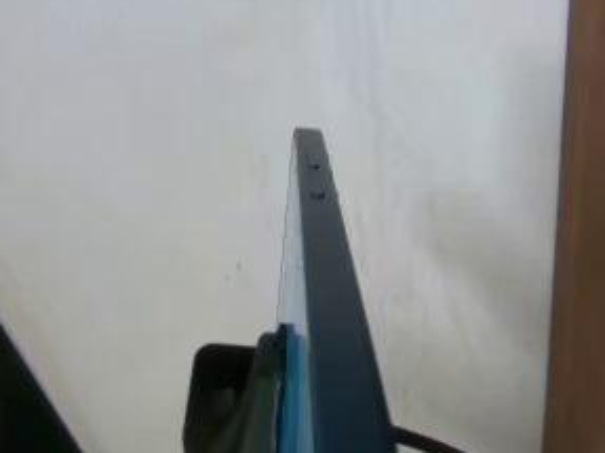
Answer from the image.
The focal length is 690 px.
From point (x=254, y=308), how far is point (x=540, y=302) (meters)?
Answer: 0.237 meters
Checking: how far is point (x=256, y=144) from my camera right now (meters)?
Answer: 0.400 meters
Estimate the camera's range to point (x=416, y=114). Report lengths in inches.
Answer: 16.5 inches
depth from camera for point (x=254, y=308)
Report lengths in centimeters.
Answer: 46.2 centimeters
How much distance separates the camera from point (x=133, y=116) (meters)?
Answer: 0.371 meters
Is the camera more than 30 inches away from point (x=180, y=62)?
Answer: Nope
